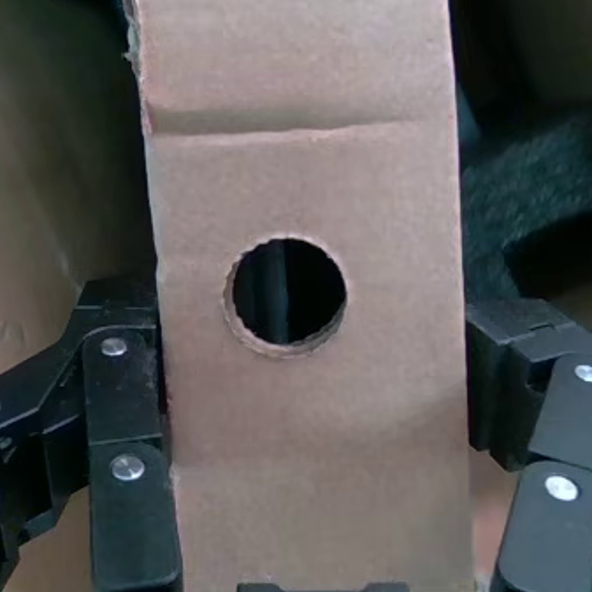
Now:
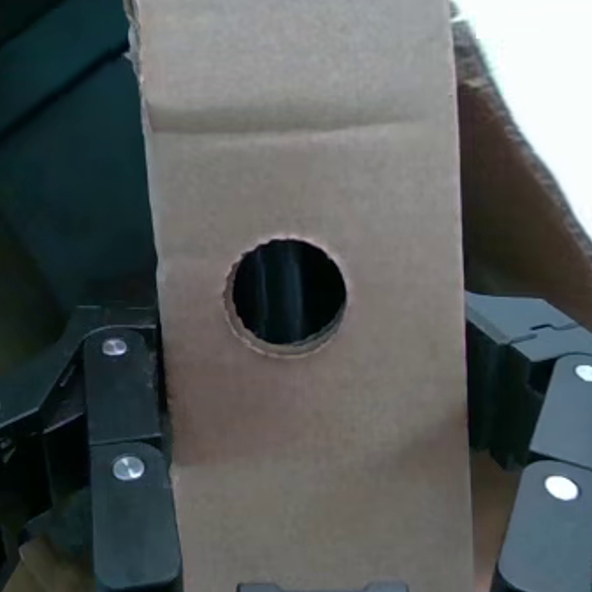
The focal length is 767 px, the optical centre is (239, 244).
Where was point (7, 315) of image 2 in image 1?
[122, 159]
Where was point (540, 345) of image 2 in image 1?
on the gripper
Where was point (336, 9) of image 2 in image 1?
moved
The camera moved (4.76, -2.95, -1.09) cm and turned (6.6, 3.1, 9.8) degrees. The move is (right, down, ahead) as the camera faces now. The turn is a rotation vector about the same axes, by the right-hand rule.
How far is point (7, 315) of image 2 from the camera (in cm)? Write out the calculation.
Same point in image 1: (122, 159)
Lens distortion: small
Corrected for the turn = (122, 159) rotated by (-6.6, -3.1, -9.8) degrees = (75, 272)
Disparity in x = 75 - 7 = 68 px
Pixels from centre = 75 - 239 = -164 px
Depth = (focal length * move right - pixels from centre * move ahead) / disparity = (767 * 4.76 - (-164) * (-1.09)) / 68 = (3650.92 - 178.76) / 68 = 3472.16 / 68 = 51.1 cm
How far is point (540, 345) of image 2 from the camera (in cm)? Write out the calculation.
Same point in image 1: it moves with the camera, so can't triangulate
Depth by eye ~ 12.8 cm
